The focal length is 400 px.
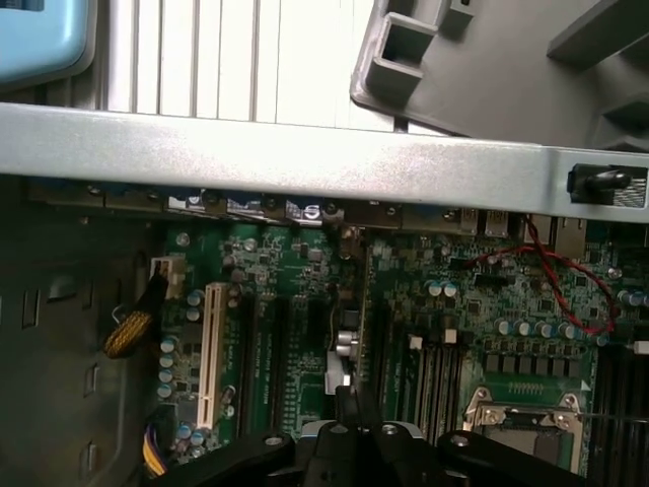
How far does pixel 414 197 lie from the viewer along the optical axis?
0.316 feet

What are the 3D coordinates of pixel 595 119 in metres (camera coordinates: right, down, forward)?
(0.177, -0.084, 0.257)

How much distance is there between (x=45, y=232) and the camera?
0.148m

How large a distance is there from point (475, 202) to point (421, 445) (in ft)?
0.201

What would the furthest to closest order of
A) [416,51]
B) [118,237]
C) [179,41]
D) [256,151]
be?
1. [179,41]
2. [416,51]
3. [118,237]
4. [256,151]

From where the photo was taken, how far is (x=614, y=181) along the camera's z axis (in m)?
0.089

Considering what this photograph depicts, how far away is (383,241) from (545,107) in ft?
0.454

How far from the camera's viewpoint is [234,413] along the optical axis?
249mm

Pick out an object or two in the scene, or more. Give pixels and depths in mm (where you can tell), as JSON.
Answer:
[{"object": "red wire", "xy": [568, 269]}, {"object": "socket", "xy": [522, 422], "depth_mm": 248}, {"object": "case wall", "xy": [304, 153], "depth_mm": 95}]

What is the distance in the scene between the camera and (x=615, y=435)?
0.250 metres

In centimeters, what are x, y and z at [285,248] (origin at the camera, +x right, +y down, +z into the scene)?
(-2.4, 0.0, 24.7)

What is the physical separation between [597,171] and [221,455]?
113mm

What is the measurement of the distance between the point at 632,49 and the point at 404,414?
0.270m

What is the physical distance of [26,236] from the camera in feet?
0.456

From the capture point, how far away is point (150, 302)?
0.188 metres

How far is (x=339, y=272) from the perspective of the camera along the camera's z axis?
0.814 ft

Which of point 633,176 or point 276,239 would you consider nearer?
point 633,176

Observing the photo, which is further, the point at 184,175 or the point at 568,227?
the point at 568,227
